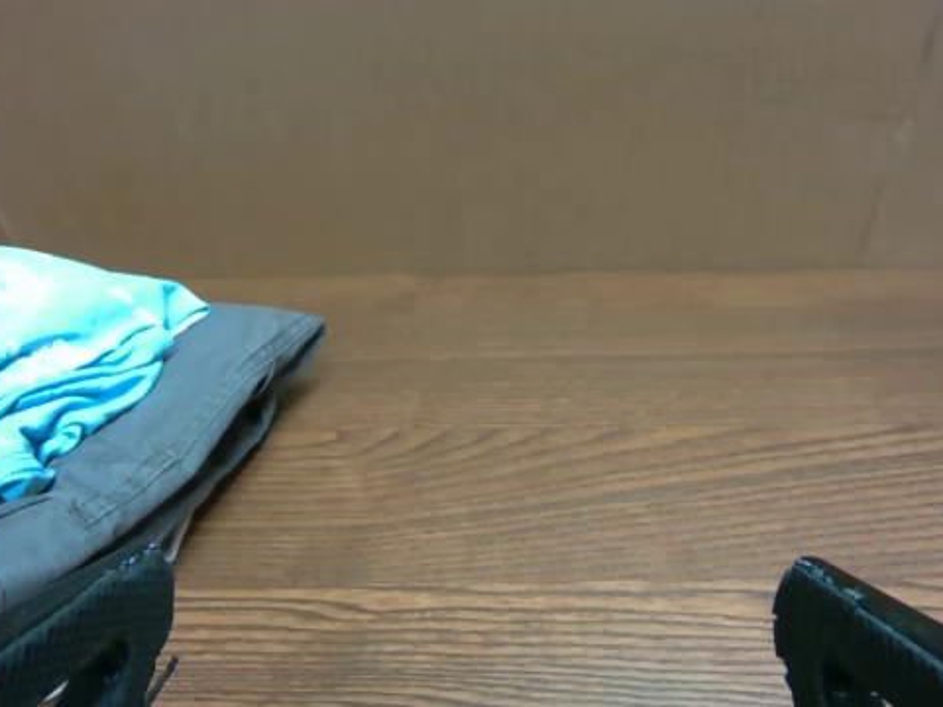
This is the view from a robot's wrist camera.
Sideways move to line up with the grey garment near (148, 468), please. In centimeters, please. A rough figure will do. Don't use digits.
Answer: fifteen centimetres left
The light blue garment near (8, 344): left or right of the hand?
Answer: left
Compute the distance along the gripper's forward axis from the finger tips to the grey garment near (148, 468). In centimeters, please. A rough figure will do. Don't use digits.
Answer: sixteen centimetres
